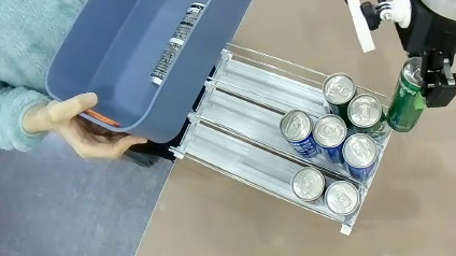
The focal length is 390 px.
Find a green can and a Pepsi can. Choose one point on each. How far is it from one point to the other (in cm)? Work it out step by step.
Green can: pixel (407, 107), depth: about 53.3 cm
Pepsi can: pixel (361, 148), depth: about 55.3 cm
Offset in the image plane: about 8.7 cm
Depth offset = 55.3 - 53.3 = 2.0 cm
Straight-line distance = sqrt(offset in the image plane^2 + depth offset^2) = sqrt(8.7^2 + 2.0^2) = 8.9 cm
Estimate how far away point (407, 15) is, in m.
0.384
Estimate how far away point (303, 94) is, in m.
0.740
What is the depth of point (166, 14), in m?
0.605
